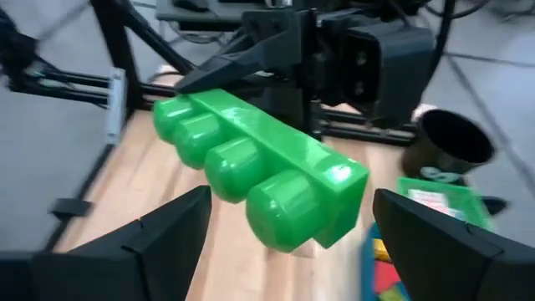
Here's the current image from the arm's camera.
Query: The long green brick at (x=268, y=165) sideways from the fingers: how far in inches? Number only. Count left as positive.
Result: +0.4
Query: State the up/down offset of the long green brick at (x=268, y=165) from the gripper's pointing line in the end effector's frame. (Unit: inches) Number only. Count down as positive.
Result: -0.4
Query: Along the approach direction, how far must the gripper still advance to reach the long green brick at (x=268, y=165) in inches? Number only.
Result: 0.3
